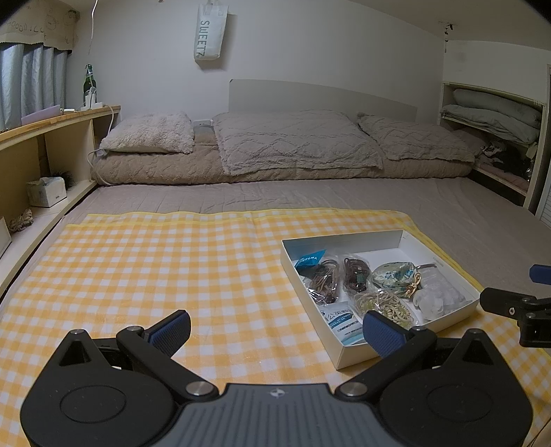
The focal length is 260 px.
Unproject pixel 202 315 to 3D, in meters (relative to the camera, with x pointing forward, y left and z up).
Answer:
(0.380, 0.115, -0.142)

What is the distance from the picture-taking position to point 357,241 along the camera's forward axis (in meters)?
0.56

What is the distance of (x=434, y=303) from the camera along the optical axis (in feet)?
1.16

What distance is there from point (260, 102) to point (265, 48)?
0.30 metres

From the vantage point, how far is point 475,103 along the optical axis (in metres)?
1.15

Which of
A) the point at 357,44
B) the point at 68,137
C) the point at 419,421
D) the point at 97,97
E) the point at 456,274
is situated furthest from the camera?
the point at 357,44

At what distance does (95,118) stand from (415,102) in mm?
1782

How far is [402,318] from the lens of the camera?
0.34m

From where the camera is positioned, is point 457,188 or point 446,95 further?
point 446,95

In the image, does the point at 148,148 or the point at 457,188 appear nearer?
the point at 148,148

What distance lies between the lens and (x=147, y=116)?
0.93 m

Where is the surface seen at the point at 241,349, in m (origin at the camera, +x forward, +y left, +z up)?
(0.325, 0.047, -0.171)

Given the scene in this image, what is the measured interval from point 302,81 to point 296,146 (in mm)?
486

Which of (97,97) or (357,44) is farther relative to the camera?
(357,44)

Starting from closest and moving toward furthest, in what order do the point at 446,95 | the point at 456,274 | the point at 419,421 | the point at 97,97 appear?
the point at 419,421
the point at 456,274
the point at 97,97
the point at 446,95

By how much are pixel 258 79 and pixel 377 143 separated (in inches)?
26.48

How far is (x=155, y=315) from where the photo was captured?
361mm

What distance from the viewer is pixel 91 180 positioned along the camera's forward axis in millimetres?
844

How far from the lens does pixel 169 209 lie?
0.72 m

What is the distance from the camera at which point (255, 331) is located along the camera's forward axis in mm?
357

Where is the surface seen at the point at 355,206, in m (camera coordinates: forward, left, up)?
(0.814, -0.258, 0.059)

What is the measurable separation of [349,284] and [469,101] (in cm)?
164.4

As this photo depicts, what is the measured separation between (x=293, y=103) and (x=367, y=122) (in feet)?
1.36
